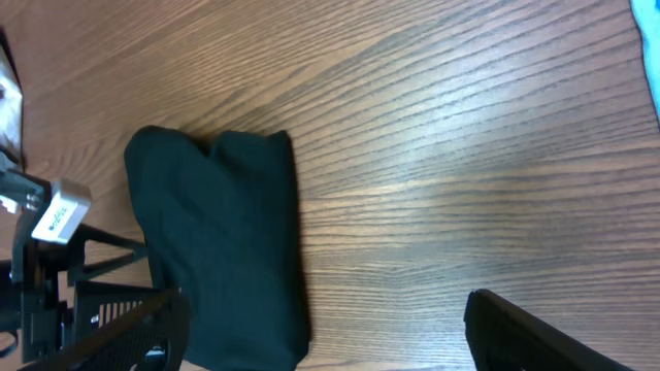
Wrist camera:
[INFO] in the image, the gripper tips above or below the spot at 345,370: above
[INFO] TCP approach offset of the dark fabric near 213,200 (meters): 0.230
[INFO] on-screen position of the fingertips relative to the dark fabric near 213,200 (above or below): below
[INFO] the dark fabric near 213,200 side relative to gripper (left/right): left
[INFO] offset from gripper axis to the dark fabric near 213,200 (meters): left 0.116, then down 0.085
